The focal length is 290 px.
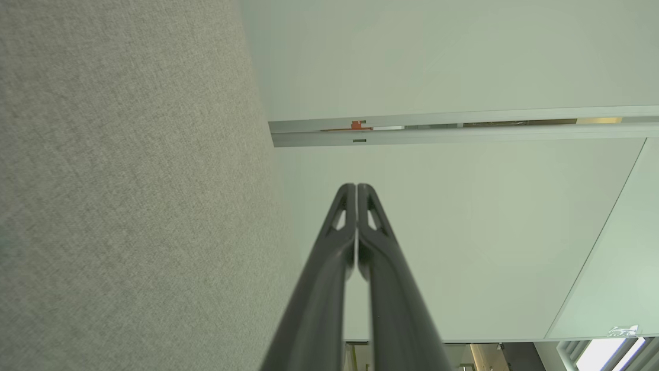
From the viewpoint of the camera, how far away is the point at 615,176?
2.326ft

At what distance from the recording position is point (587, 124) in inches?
24.74

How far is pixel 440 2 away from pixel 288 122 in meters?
0.43

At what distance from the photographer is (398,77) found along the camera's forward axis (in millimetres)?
642

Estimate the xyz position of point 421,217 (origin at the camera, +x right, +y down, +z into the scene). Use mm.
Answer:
(279, 96, 857)

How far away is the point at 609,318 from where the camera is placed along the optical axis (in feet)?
3.40

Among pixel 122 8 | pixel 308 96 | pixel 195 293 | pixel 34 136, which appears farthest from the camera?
pixel 308 96

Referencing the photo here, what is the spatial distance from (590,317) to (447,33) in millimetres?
1239

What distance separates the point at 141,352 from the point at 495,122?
29.76 inches

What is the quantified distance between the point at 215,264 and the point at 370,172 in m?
0.58

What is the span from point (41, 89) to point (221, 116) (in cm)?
15.3

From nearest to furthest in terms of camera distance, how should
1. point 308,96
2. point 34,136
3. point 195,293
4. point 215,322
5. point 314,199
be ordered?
point 34,136 < point 195,293 < point 215,322 < point 308,96 < point 314,199

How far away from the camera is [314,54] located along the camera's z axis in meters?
0.64

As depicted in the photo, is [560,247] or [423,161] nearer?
[423,161]

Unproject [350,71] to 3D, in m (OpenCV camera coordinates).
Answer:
(0.050, -0.262, 0.649)

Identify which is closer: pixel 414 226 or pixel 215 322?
pixel 215 322

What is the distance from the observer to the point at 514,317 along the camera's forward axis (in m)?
1.08

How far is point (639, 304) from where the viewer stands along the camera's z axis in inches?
38.24

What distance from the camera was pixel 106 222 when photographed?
0.16 m

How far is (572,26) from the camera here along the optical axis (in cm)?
53.1

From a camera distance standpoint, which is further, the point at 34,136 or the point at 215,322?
the point at 215,322

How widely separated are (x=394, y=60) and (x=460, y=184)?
38.3 cm

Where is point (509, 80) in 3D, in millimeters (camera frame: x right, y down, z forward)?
(405, -236, 610)
